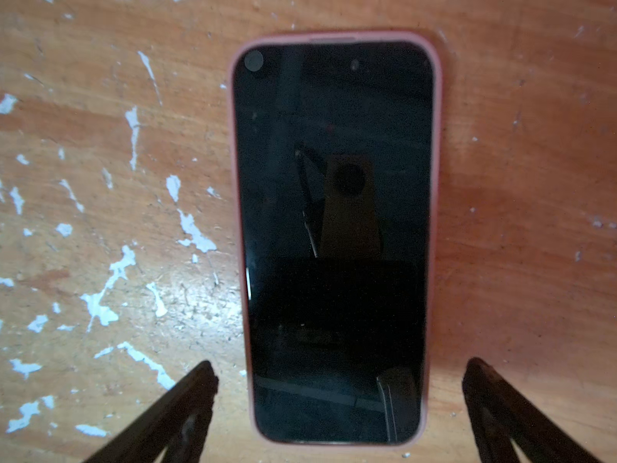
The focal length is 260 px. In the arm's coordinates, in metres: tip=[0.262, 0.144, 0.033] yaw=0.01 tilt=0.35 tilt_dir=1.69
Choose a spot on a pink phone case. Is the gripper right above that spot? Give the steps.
Pink phone case: at (363, 36)
Where the gripper would land: (339, 352)
Offset right in the picture ≈ 0.009 m
Offset up in the picture ≈ 0.110 m
Picture right, in the arm's axes = (cos(yaw), sin(yaw)) = (cos(0.01), sin(0.01)) = (1.000, 0.010)
Picture up, in the arm's axes = (-sin(yaw), cos(yaw)) = (-0.010, 1.000)
Move = offset right × picture right + offset up × picture up = 0.009 × (1.000, 0.010) + 0.110 × (-0.010, 1.000) = (0.008, 0.110) m
Target = tip + move = (0.262, 0.144) + (0.008, 0.110) = (0.270, 0.254) m
Length of the move = √(0.008² + 0.110²) = 0.110 m
Lined up (within 0.02 m)? 0.110 ≥ 0.02, so no
